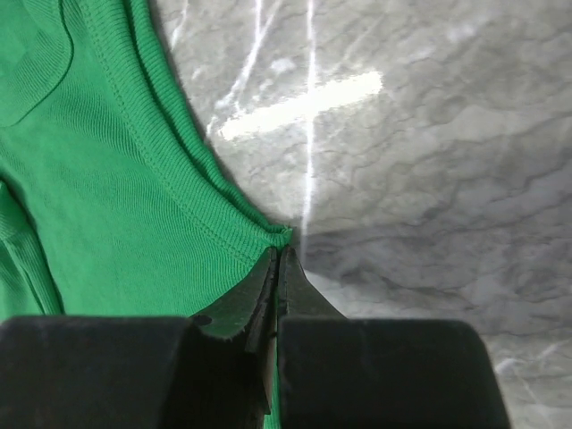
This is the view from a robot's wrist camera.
Which is nearer to the camera, would you say: the point at [119, 113] or the point at [29, 122]?
The point at [119, 113].
Along the viewing direction, how far away is the point at [433, 172] in meters?
The point at [433, 172] sits about 0.116 m away.
Which lies at the greater depth: the point at [96, 72] or the point at [54, 147]?
The more distant is the point at [54, 147].
I'd like to know the distance between the point at [96, 72] and the point at [205, 174]. (in meters)
Close to 0.072 m.
how far is it the point at [407, 61] to the point at [433, 172]
(in meters)
Straight line: 0.036 m.
The point at [205, 174] — depth in meters?
Close to 0.155 m.
Can you measure the point at [29, 122] to the point at [119, 113] in meters?
My estimate is 0.074 m.
Compute the depth of the point at [407, 61] in camera coordinates. (in meters)
Its depth is about 0.109 m.
